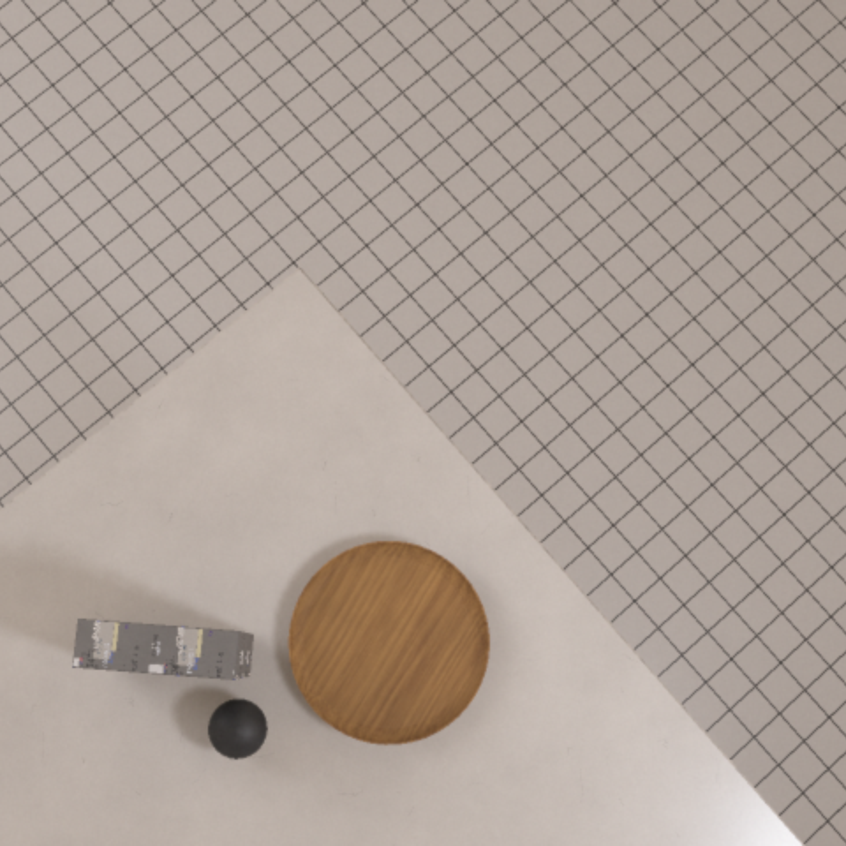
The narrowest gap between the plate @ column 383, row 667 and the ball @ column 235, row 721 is 3cm.
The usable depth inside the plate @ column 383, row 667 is 1cm.
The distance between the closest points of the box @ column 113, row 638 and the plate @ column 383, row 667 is 3cm.
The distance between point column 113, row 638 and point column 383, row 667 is 22cm.
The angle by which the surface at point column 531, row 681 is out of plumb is 90°.
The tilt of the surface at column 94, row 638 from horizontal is 0°.
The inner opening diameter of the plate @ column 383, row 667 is 15cm.
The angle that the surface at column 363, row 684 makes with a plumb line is 90°.
